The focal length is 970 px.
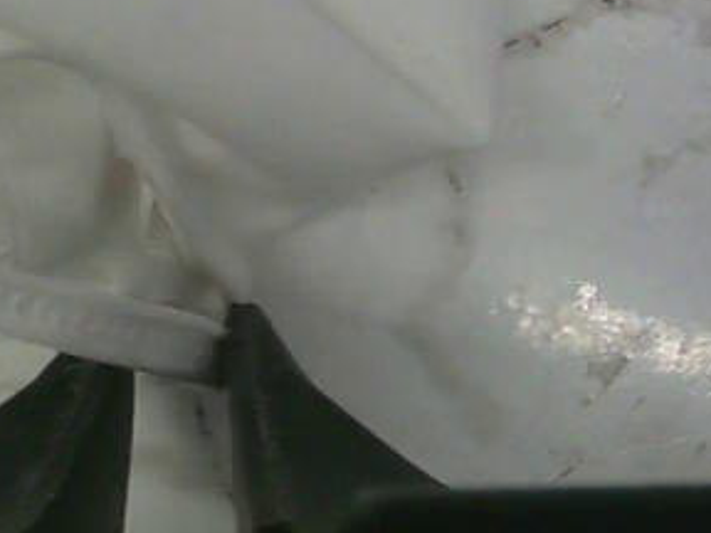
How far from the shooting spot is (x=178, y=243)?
0.14m

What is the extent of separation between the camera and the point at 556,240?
0.15 metres

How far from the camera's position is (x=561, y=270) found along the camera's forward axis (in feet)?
0.51

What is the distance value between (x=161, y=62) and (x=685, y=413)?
9.8 centimetres

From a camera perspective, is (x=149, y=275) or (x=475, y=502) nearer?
(x=475, y=502)

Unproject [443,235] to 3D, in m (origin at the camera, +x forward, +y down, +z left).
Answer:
(0.153, -0.005, -0.013)

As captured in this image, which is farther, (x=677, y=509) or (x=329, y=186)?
(x=329, y=186)

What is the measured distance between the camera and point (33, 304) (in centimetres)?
13.0

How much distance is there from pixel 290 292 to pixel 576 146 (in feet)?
0.16

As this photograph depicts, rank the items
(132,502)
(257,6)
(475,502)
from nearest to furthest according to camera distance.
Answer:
1. (475,502)
2. (257,6)
3. (132,502)

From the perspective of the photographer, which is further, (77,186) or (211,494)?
(211,494)

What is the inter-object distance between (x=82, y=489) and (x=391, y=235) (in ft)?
0.22

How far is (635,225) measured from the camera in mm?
152

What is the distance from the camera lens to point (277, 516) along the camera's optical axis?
7.5 cm

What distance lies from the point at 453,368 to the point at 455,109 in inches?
1.71

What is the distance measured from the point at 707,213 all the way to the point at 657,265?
0.034ft

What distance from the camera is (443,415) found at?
16.1cm

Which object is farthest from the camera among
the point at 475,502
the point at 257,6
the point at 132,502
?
the point at 132,502

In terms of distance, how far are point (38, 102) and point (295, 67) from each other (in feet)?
0.12

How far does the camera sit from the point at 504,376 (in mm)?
159

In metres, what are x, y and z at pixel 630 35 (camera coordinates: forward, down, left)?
(0.144, -0.033, -0.039)

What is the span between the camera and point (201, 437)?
0.16 meters

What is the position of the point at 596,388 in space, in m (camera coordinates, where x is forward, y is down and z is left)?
(0.159, 0.019, -0.037)
